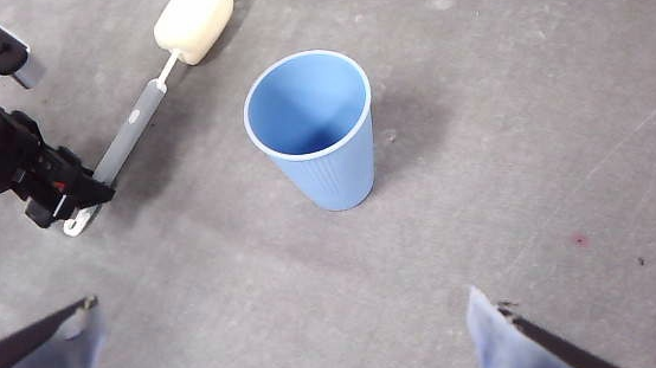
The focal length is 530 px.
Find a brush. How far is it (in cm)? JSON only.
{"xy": [134, 127], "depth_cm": 50.4}
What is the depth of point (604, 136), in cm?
38.7
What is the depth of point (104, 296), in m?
0.452
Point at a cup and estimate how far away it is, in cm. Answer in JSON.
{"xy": [312, 127], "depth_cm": 41.1}
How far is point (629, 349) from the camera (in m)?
0.329
